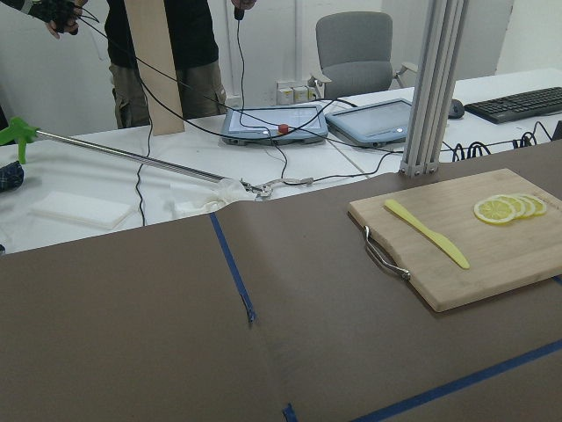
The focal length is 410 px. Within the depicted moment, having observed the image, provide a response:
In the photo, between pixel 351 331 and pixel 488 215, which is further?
pixel 488 215

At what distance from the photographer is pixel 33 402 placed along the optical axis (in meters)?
0.355

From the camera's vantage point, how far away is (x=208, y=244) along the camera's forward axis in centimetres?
55.3

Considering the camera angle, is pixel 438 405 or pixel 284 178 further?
pixel 284 178

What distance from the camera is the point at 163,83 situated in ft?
3.423

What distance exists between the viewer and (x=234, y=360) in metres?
0.395

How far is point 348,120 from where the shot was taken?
116.0 centimetres

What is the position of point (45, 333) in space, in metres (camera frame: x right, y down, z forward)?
(-0.244, 0.124, 0.420)

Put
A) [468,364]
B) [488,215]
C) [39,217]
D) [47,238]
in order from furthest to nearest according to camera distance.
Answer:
[39,217], [47,238], [488,215], [468,364]

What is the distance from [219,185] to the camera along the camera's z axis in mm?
886

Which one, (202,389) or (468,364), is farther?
(468,364)

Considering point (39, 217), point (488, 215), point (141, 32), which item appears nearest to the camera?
point (488, 215)

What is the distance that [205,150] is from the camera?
1.050 m

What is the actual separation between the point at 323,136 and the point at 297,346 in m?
0.750

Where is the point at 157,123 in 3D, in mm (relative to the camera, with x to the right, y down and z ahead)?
(-330, -239, 1089)

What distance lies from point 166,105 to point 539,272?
3.004ft

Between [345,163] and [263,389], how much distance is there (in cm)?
70.6

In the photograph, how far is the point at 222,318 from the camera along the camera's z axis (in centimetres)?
44.1

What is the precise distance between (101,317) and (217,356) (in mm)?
140

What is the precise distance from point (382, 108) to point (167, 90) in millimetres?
632

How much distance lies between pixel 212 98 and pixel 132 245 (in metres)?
0.783

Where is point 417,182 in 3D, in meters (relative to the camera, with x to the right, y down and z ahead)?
(0.235, -0.054, 0.706)

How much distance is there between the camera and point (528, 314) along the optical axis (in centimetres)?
45.2
